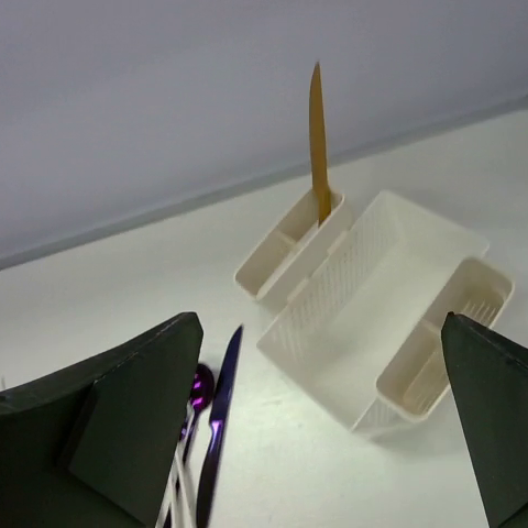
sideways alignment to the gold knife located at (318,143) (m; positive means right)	-0.002
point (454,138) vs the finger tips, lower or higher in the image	higher
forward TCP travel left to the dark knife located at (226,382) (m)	0.139
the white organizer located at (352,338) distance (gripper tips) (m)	0.331
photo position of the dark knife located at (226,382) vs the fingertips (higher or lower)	lower
